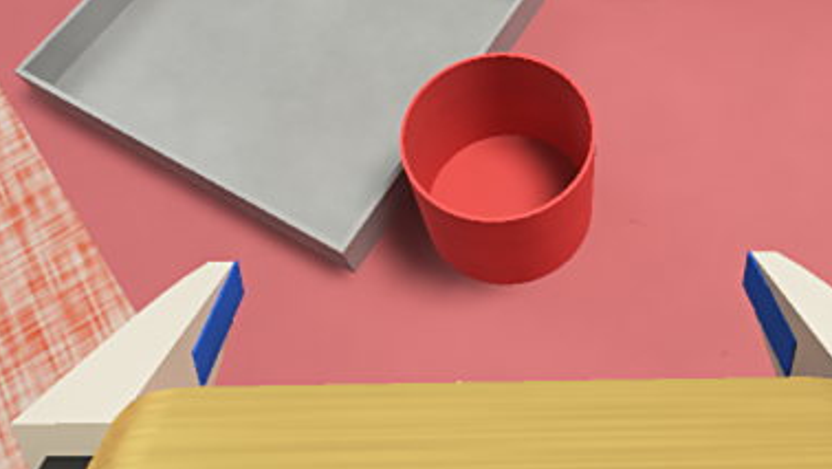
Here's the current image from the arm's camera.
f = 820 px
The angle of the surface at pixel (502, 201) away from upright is 90°.
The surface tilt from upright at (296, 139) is 90°.
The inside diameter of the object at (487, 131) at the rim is 7 centimetres.
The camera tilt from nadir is 27°.
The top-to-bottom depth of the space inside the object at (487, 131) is 6 centimetres.
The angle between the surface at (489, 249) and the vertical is 0°.
